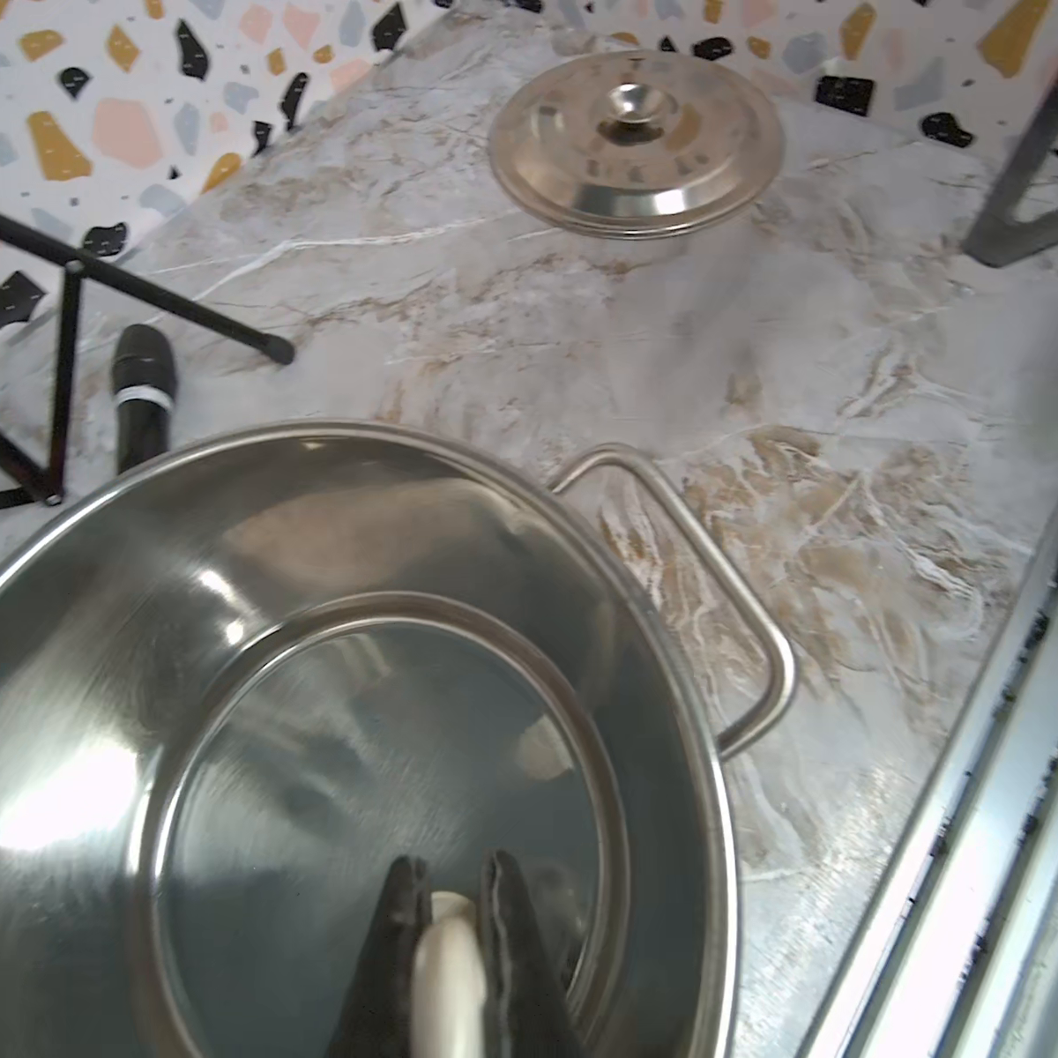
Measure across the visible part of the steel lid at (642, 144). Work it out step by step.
Actual size ≈ 26.5 cm
Opposite edges: (489, 144), (782, 144)
Size in the image = 782 - 489 = 293 px
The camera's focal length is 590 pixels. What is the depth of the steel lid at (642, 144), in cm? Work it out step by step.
Distance = focal length * actual size / size in the image = 590 * 26.5 / 293 = 53.4 cm
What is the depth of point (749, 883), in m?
0.296
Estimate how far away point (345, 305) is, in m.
0.494
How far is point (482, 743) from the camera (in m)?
0.333
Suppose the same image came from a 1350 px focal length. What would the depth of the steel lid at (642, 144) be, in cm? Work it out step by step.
Distance = focal length * actual size / size in the image = 1350 * 26.5 / 293 = 122.1 cm
